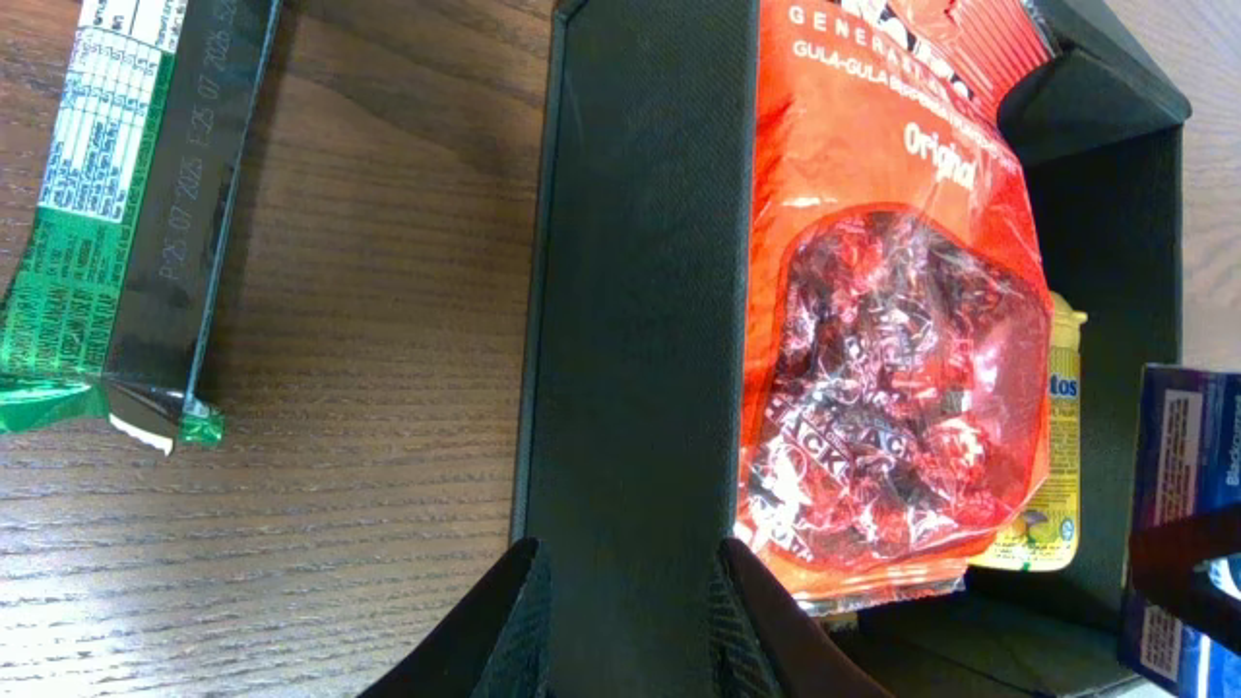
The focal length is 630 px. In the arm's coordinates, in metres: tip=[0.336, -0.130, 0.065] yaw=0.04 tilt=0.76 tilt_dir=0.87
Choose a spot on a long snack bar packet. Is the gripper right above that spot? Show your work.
Long snack bar packet: at (109, 299)
Spot straight below the gripper: (458, 500)
Error right in the picture ≈ -0.070 m
Error up in the picture ≈ 0.043 m
Picture right, in the arm's axes = (cos(yaw), sin(yaw)) = (cos(0.04), sin(0.04)) = (0.999, 0.040)
Picture up, in the arm's axes = (-sin(yaw), cos(yaw)) = (-0.040, 0.999)
Move = error right × picture right + error up × picture up = -0.070 × (0.999, 0.040) + 0.043 × (-0.040, 0.999) = (-0.072, 0.040) m
Target = tip + move = (0.336, -0.130) + (-0.072, 0.040) = (0.264, -0.090) m
Distance to move = √((-0.072)² + 0.040²) = 0.082 m
Lined up (within 0.02 m)? 0.082 ≥ 0.02, so no
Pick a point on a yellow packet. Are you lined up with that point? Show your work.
Yellow packet: at (1036, 541)
Spot straight below the gripper: (458, 500)
Error right in the picture ≈ 0.163 m
Error up in the picture ≈ -0.017 m
Picture right, in the arm's axes = (cos(yaw), sin(yaw)) = (cos(0.04), sin(0.04)) = (0.999, 0.040)
Picture up, in the arm's axes = (-sin(yaw), cos(yaw)) = (-0.040, 0.999)
Move = error right × picture right + error up × picture up = 0.163 × (0.999, 0.040) + (-0.017) × (-0.040, 0.999) = (0.164, -0.010) m
Target = tip + move = (0.336, -0.130) + (0.164, -0.010) = (0.500, -0.140) m
Distance to move = √(0.164² + (-0.010)²) = 0.164 m
Lined up (within 0.02 m)? 0.164 ≥ 0.02, so no
